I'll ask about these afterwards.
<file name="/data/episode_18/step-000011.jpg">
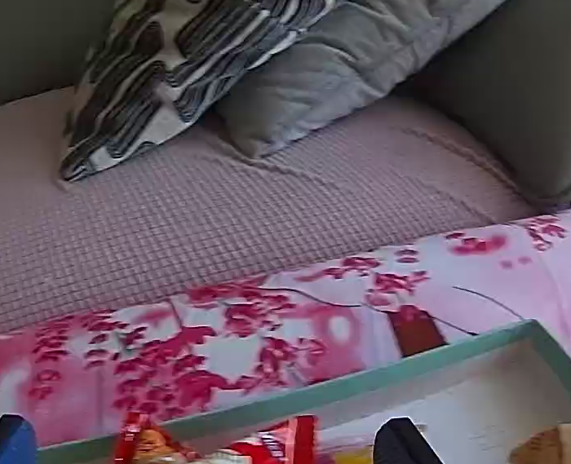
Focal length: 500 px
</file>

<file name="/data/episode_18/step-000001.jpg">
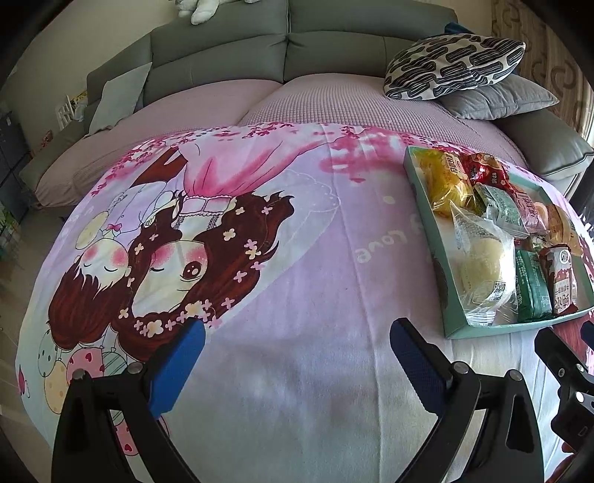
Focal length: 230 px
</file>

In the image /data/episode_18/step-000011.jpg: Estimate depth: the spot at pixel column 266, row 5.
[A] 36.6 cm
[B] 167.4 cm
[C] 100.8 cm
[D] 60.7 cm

A

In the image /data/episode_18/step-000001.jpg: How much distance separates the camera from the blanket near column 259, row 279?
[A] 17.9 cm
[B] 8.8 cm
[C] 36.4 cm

A

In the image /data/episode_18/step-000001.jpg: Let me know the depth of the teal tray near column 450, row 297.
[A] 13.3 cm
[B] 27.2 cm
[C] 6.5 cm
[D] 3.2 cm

A

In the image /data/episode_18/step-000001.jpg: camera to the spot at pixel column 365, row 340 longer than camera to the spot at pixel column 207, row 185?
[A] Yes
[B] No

B

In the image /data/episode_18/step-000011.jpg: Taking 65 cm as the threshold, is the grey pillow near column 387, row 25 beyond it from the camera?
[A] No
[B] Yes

A

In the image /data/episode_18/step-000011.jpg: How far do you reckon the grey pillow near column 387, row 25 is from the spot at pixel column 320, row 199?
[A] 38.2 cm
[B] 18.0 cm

B

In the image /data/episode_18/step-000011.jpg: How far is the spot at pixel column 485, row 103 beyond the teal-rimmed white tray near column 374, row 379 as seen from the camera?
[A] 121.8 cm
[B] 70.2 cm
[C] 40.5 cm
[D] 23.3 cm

D

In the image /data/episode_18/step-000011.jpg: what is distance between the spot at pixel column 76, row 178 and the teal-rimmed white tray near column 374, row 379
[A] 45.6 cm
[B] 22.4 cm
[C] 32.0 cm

C

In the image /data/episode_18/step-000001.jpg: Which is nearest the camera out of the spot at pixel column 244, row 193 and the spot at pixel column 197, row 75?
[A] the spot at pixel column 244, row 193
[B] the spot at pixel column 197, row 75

A

